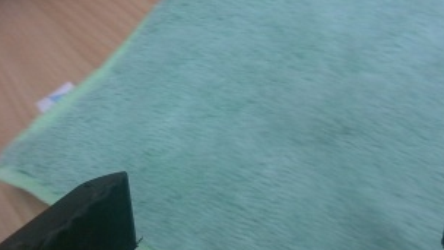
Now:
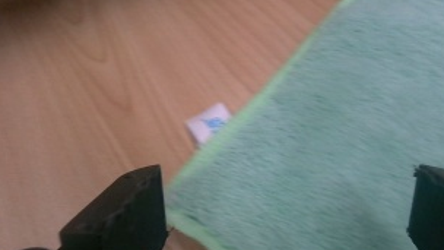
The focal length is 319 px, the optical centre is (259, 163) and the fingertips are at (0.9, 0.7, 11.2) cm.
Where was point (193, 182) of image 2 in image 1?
[26, 144]
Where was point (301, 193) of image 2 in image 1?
[129, 141]
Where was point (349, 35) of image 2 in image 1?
[178, 9]
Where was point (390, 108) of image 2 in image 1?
[210, 63]
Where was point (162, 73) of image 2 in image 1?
[17, 64]
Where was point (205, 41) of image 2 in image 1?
[58, 32]
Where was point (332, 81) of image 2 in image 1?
[162, 48]
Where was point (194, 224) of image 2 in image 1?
[25, 177]
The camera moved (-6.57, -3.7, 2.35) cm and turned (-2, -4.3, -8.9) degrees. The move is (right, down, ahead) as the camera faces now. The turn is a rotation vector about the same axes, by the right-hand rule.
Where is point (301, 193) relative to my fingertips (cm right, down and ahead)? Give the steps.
In image 1: (129, 141)
Lens distortion: small
Corrected for the turn = (129, 141) rotated by (2, 4.3, 8.9) degrees = (161, 113)
Shift in x = 161 - 301 = -140 px
Pixels from centre = 161 - 259 = -98 px
Depth = (focal length × move right - pixels from centre × move ahead) / shift = (319 × (-6.57) - (-98) × 2.35) / (-140) = (-2095.83 - (-230.3)) / (-140) = -1865.53 / (-140) = 13.3 cm
Right of the camera = (x - centre x) × depth / focal length = (301 - 259) × 13.3 / 319 = 1.8 cm
Down from the camera = (y - centre y) × depth / focal length = (193 - 163) × 13.3 / 319 = 1.3 cm
Offset = (right, down, depth) - fingertips = (1.8, 1.3, 13.3) - (0.9, 0.7, 11.2) = (0.9, 0.6, 2.1) cm
Would closing now pinch that exact spot? no
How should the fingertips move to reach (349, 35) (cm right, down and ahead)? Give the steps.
In image 1: (178, 9)
Lens distortion: small
Corrected for the turn = (178, 9) rotated by (2, 4.3, 8.9) degrees = (227, -12)
Shift in x = 227 - 349 = -122 px
Pixels from centre = 227 - 259 = -32 px
Depth = (focal length × move right - pixels from centre × move ahead) / shift = (319 × (-6.57) - (-32) × 2.35) / (-122) = (-2095.83 - (-75.2)) / (-122) = -2020.63 / (-122) = 16.6 cm
Right of the camera = (x - centre x) × depth / focal length = (349 - 259) × 16.6 / 319 = 4.7 cm
Down from the camera = (y - centre y) × depth / focal length = (35 - 163) × 16.6 / 319 = -6.7 cm
Offset = (right, down, depth) - fingertips = (4.7, -6.7, 16.6) - (0.9, 0.7, 11.2) = (3.8, -7.4, 5.4) cm
Would closing now pinch that exact spot? no
